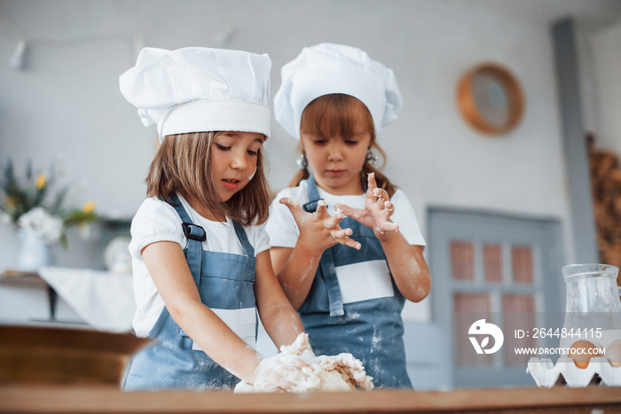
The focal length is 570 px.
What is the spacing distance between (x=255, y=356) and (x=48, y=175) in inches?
90.3

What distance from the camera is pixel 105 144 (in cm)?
283

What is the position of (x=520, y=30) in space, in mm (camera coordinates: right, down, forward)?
(1526, -1284, 4121)

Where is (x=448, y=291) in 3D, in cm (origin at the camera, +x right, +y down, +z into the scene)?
(84, 51, 345)

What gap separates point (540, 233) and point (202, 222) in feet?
11.4

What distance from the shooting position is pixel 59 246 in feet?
8.74

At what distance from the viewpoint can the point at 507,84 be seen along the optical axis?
3912 mm

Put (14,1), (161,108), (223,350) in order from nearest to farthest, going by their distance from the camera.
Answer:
1. (223,350)
2. (161,108)
3. (14,1)

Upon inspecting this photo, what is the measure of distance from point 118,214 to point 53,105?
62 cm

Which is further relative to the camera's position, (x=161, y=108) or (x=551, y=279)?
(x=551, y=279)

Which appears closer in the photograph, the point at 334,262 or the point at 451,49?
the point at 334,262

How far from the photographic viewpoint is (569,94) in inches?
160

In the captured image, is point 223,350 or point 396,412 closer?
point 396,412

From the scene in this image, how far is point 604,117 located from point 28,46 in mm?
3840

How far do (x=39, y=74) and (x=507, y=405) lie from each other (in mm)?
2822

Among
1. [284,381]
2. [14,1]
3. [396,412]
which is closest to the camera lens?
[396,412]

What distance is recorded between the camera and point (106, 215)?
8.92 ft

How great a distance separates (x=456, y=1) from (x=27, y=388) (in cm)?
398

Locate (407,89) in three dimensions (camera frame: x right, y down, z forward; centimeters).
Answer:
(61, -74, 358)

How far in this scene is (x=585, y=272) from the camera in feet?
2.90

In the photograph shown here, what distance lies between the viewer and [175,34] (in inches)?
120

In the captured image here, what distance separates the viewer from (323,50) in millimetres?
1312

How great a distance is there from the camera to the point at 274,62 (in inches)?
127
